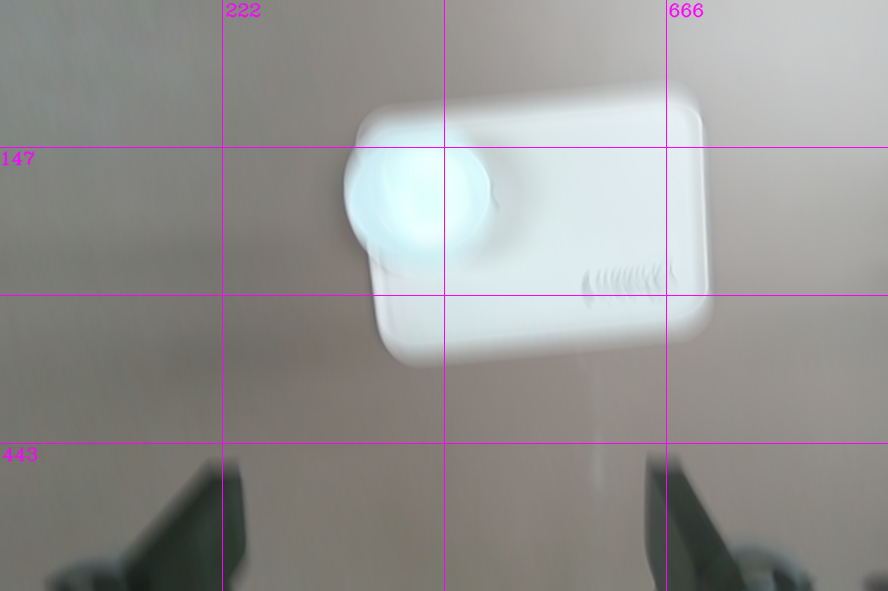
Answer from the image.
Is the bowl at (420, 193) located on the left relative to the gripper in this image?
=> yes
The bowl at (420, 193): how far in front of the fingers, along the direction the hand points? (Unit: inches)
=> 17.0 inches
